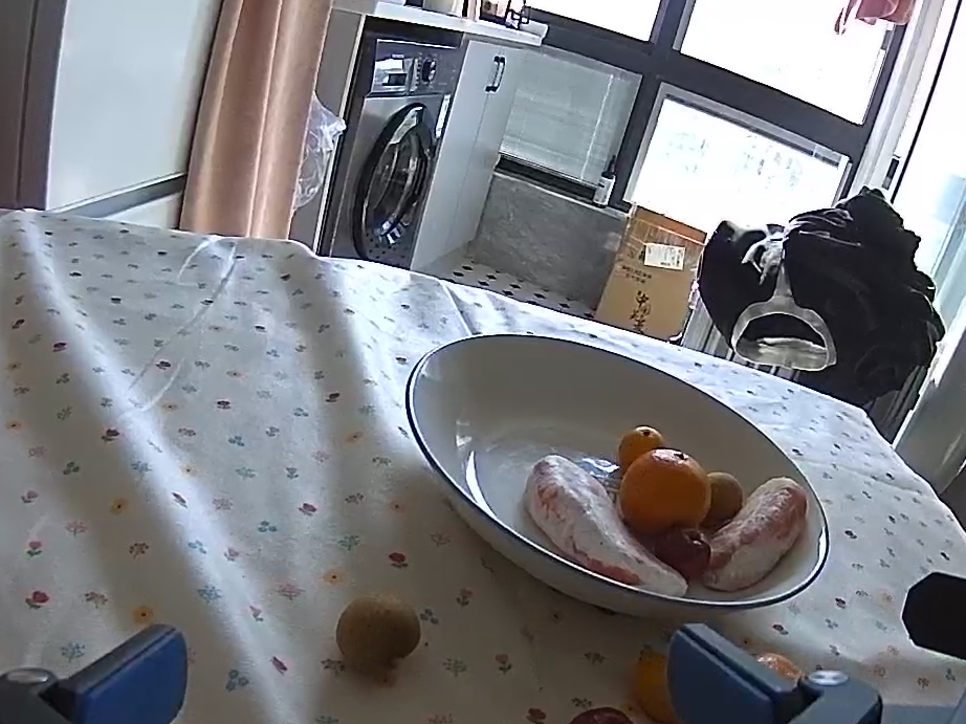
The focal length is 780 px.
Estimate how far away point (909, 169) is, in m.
1.79
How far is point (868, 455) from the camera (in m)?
0.52
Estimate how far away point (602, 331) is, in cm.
57.1
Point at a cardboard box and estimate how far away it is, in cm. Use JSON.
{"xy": [651, 280], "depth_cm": 244.8}
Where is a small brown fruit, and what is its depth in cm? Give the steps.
Pixel: (377, 630)
Edge pixels: (345, 659), (407, 603)
Size in the image = √((407 − 345)² + (659 − 603)²) = 84 px
Physical size ≈ 2.7 cm
Depth = focal length × physical size ÷ size in the image = 780 × 2.7 ÷ 84 = 25.1 cm
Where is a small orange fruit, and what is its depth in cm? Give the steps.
Pixel: (662, 488)
Edge pixels: (654, 450), (670, 528)
Size in the image = √((670 − 654)² + (528 − 450)²) = 80 px
Physical size ≈ 3.5 cm
Depth = focal length × physical size ÷ size in the image = 780 × 3.5 ÷ 80 = 34.1 cm
